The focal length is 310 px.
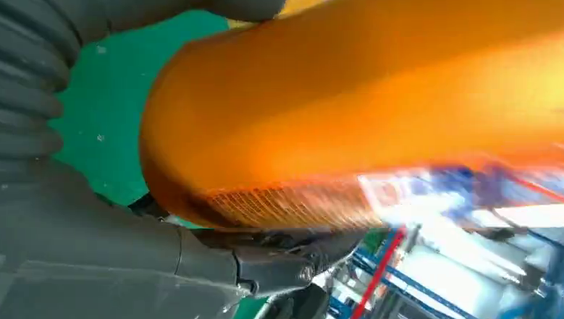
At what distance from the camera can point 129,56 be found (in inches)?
10.47

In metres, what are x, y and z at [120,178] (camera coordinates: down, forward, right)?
(0.019, 0.310, -0.162)

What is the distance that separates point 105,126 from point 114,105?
21mm

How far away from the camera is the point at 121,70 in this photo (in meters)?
0.265

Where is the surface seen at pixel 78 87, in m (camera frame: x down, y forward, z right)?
(-0.057, 0.244, -0.161)

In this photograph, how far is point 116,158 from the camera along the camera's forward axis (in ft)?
0.978

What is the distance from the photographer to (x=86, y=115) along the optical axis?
0.847 feet

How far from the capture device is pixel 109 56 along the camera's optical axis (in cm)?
25.3

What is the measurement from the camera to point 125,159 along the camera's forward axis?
30.6cm

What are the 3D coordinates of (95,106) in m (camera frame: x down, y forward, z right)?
(-0.045, 0.261, -0.157)

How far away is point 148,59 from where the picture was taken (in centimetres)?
28.1

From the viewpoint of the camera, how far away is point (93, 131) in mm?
268

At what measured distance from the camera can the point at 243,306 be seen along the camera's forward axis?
2.333 ft
